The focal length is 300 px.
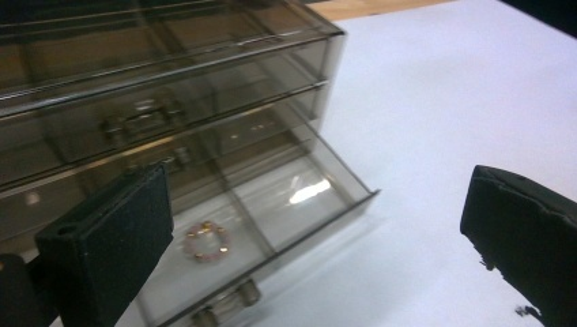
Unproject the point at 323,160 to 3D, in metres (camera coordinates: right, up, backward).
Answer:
(0.028, 0.003, -0.238)

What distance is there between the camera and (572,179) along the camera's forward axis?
26.9cm

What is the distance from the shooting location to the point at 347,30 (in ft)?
1.276

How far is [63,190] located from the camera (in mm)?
136

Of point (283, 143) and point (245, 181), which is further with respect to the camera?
point (283, 143)

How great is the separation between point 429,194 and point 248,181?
0.144 m

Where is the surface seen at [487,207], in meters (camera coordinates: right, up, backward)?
(0.051, -0.011, -0.075)

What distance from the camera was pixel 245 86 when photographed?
15.8cm

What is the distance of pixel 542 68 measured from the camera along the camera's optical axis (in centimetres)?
39.3

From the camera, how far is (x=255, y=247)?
0.625ft

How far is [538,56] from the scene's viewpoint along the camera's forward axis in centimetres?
41.4

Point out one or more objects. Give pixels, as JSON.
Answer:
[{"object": "little pink bead bracelet", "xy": [206, 240]}]

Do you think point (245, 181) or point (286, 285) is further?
point (245, 181)

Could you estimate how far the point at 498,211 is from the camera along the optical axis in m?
0.072

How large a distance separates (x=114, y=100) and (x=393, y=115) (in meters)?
0.247

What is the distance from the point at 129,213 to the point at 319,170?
178 millimetres

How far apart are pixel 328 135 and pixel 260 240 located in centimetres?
11.6

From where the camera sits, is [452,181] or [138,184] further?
[452,181]
